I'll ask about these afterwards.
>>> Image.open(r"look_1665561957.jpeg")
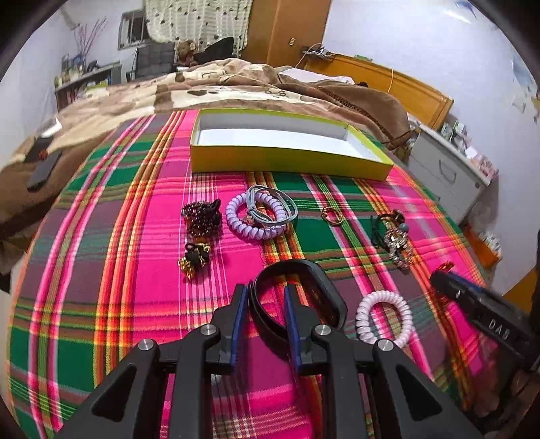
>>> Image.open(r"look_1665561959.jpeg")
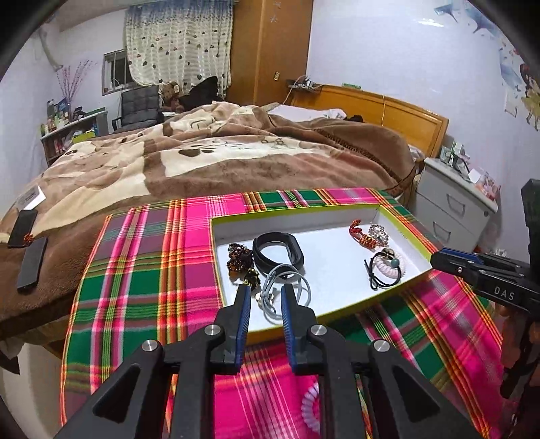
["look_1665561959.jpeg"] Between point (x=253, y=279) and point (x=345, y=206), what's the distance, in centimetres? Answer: It's about 19.0 centimetres.
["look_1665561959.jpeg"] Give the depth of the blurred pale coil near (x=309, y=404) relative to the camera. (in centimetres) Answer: Roughly 11.9 centimetres from the viewpoint.
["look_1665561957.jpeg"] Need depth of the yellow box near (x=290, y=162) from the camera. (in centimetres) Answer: Somewhere near 22.7 centimetres.
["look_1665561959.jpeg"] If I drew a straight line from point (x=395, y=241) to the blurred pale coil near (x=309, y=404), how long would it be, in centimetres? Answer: Just about 27.9 centimetres.
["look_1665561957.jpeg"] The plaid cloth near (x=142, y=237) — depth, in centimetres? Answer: I'd say 14.7 centimetres.
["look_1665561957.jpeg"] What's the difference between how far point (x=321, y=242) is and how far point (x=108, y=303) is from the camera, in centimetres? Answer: That's about 6.9 centimetres.
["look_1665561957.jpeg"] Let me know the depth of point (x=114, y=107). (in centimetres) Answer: Point (x=114, y=107) sits about 49.8 centimetres away.
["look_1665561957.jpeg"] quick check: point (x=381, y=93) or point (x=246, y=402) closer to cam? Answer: It looks like point (x=246, y=402) is nearer.
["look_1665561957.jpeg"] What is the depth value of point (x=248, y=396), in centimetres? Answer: Maybe 9.0 centimetres.
